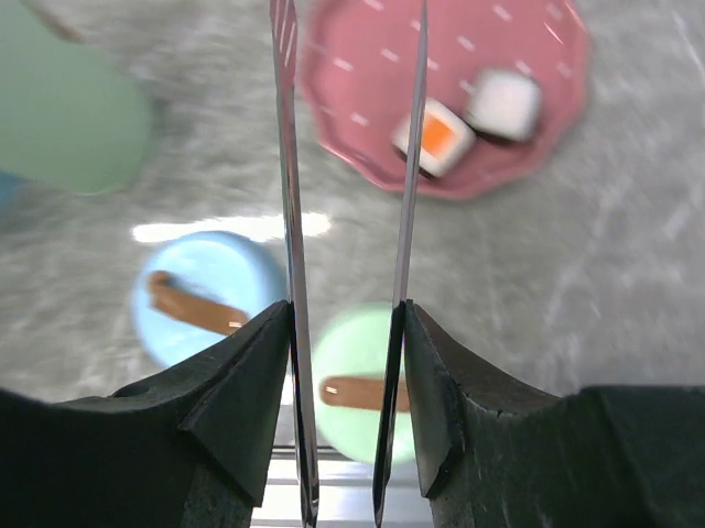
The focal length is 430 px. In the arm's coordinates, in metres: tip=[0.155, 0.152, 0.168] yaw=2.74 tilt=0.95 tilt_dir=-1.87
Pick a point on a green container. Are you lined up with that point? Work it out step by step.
Green container: pixel (74, 114)
Going straight down, the gripper lands at: (386, 301)
Error right in the image ≈ -0.186 m
Error up in the image ≈ 0.116 m
Image right, in the arm's axes = (cos(yaw), sin(yaw)) = (cos(2.74), sin(2.74)) = (-0.920, 0.391)
Image up, in the arm's axes = (-sin(yaw), cos(yaw)) = (-0.391, -0.920)
Move = error right × image right + error up × image up = -0.186 × (-0.920, 0.391) + 0.116 × (-0.391, -0.920) = (0.126, -0.179) m
New position = tip + move = (0.155, 0.152) + (0.126, -0.179) = (0.281, -0.027) m
Distance to move = √(0.126² + (-0.179)²) = 0.219 m
Lined up (within 0.02 m)? 0.219 ≥ 0.02, so no
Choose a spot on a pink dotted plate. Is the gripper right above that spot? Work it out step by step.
Pink dotted plate: pixel (364, 41)
Going straight down, the gripper lands at: (386, 301)
Error right in the image ≈ -0.016 m
Error up in the image ≈ 0.192 m
Image right, in the arm's axes = (cos(yaw), sin(yaw)) = (cos(2.74), sin(2.74)) = (-0.920, 0.391)
Image up, in the arm's axes = (-sin(yaw), cos(yaw)) = (-0.391, -0.920)
Move = error right × image right + error up × image up = -0.016 × (-0.920, 0.391) + 0.192 × (-0.391, -0.920) = (-0.060, -0.183) m
New position = tip + move = (0.155, 0.152) + (-0.060, -0.183) = (0.095, -0.031) m
Distance to move = √((-0.060)² + (-0.183)²) = 0.193 m
Lined up (within 0.02 m)? 0.193 ≥ 0.02, so no
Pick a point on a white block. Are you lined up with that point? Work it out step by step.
White block: pixel (502, 109)
Going straight down, the gripper lands at: (386, 301)
Error right in the image ≈ 0.077 m
Error up in the image ≈ 0.125 m
Image right, in the arm's axes = (cos(yaw), sin(yaw)) = (cos(2.74), sin(2.74)) = (-0.920, 0.391)
Image up, in the arm's axes = (-sin(yaw), cos(yaw)) = (-0.391, -0.920)
Move = error right × image right + error up × image up = 0.077 × (-0.920, 0.391) + 0.125 × (-0.391, -0.920) = (-0.120, -0.085) m
New position = tip + move = (0.155, 0.152) + (-0.120, -0.085) = (0.035, 0.067) m
Distance to move = √((-0.120)² + (-0.085)²) = 0.147 m
Lined up (within 0.02 m)? 0.147 ≥ 0.02, so no
